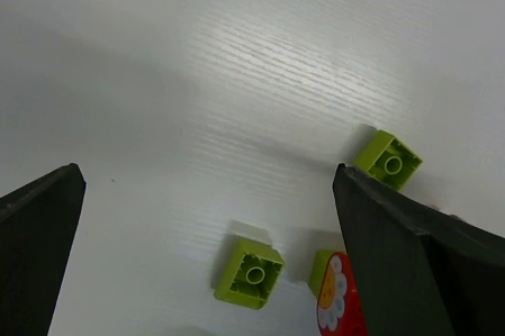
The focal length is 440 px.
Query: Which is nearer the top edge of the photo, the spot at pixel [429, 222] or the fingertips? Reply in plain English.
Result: The fingertips are closer to the top edge than the spot at pixel [429, 222].
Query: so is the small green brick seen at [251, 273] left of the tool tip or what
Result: No
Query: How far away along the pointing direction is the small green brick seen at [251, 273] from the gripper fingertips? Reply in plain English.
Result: In the pointing direction, the distance still to close between the jaws and the small green brick seen at [251, 273] is 34 mm.
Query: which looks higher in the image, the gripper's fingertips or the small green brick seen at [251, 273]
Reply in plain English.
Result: In the image, the gripper's fingertips appear higher than the small green brick seen at [251, 273].
